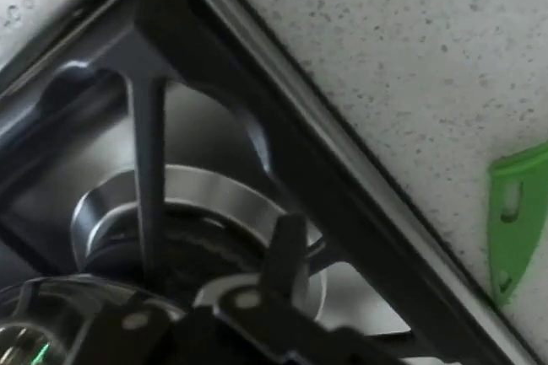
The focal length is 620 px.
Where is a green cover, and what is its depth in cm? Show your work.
Position in the image: (524, 172)
Opposite edges: (488, 213), (544, 225)
Size in the image = √((544 - 488)² + (225 - 213)²) = 57 px
Actual size ≈ 2.7 cm
Distance from the camera = focal length × actual size / size in the image = 620 × 2.7 / 57 = 29.4 cm
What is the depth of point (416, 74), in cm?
25.6
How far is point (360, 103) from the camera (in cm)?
26.7
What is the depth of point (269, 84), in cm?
25.4
